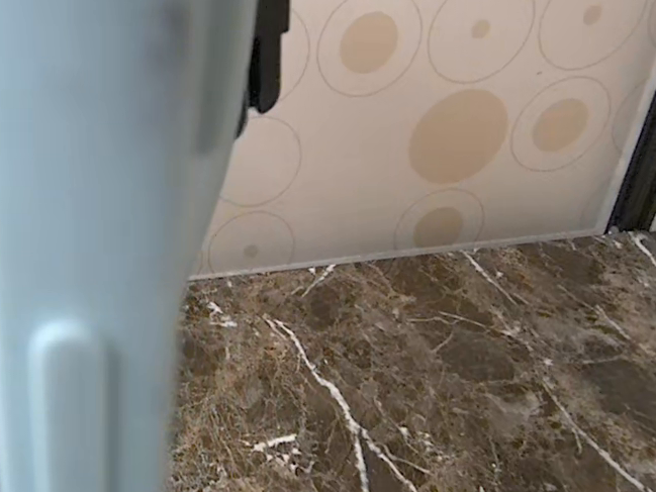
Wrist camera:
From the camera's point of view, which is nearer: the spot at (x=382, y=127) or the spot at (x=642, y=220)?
The spot at (x=382, y=127)
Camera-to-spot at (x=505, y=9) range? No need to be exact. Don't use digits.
Seventy-eight centimetres
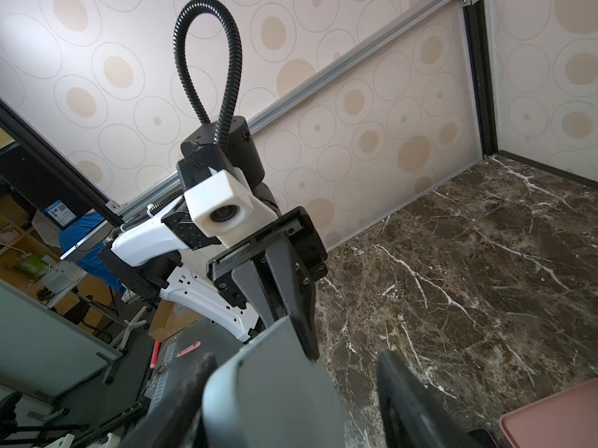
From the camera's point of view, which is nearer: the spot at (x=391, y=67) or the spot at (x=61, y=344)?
The spot at (x=391, y=67)
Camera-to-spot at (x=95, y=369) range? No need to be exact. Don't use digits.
Two hundred thirty-one centimetres
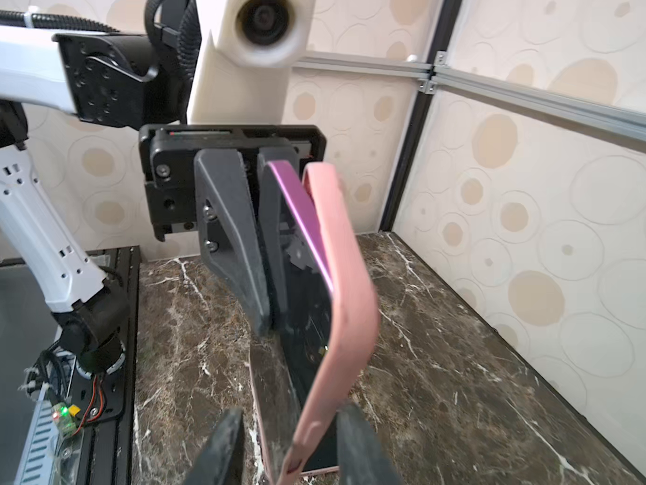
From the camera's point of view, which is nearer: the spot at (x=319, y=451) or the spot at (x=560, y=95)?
The spot at (x=319, y=451)
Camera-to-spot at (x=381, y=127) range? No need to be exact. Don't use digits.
Eighty-seven centimetres
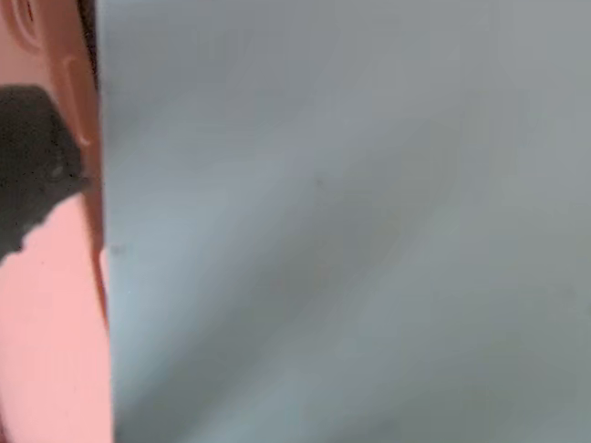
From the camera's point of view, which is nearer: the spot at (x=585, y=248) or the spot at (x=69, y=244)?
The spot at (x=585, y=248)
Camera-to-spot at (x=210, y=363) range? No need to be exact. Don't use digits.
Nine centimetres
